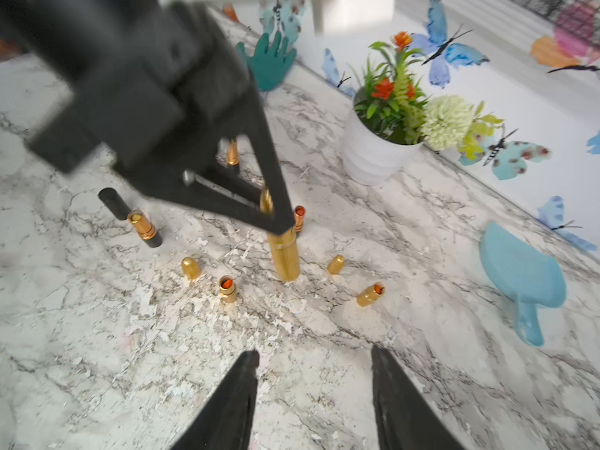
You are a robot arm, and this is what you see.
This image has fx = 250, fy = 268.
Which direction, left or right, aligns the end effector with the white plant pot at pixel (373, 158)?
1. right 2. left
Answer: 1.
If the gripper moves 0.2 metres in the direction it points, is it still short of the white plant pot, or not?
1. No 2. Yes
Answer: 2.
